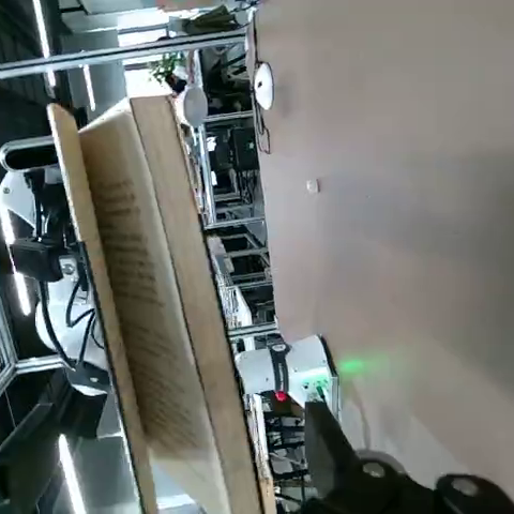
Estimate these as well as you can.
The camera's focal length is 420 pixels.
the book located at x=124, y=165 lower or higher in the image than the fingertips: higher
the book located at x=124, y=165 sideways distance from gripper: 0.8 in to the left
